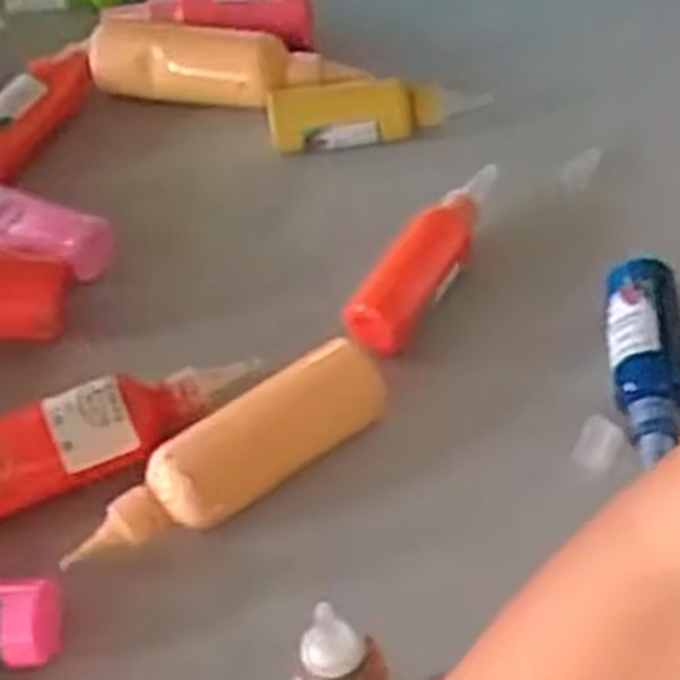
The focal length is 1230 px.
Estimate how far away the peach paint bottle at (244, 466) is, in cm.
50.4
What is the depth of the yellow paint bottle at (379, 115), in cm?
63.6
